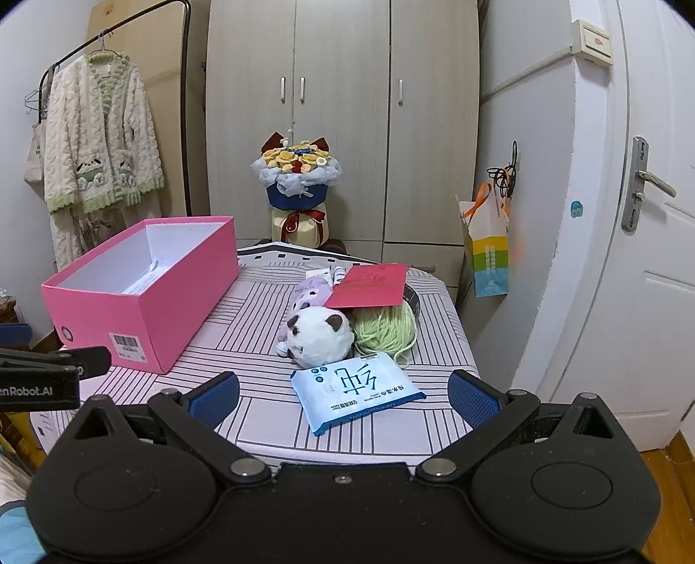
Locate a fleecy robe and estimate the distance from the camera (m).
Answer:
(96, 148), 0.834 m

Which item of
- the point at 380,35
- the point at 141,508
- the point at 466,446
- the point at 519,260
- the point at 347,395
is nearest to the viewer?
the point at 141,508

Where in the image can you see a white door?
(630, 260)

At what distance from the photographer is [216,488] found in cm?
5.1

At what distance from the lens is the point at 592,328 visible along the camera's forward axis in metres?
0.643

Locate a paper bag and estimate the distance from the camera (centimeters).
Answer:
(487, 252), 81.1 centimeters

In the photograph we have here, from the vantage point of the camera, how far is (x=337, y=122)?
42.02 inches

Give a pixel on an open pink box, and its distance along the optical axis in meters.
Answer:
(143, 313), 0.299 meters

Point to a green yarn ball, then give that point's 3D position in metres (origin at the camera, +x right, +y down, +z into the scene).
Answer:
(385, 330), at (0.048, 0.033, 0.371)

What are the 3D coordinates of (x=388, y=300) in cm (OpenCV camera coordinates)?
(5.2, -0.2, 36.7)

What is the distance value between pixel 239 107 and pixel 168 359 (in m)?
1.078

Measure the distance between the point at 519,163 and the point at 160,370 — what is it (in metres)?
0.979

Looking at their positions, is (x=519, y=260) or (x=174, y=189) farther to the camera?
(x=174, y=189)

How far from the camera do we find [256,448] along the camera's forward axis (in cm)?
27.1

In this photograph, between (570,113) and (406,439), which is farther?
(570,113)

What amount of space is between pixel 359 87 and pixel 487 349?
3.402 ft

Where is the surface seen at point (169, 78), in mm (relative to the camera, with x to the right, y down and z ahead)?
(-772, -995, 1029)

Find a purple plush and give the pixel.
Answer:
[311, 291]

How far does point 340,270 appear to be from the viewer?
0.583 meters

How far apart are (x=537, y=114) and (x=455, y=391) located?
2.814 ft

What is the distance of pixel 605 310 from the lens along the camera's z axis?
2.018ft

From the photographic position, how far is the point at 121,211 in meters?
1.165

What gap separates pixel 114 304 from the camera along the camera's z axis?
0.960 ft
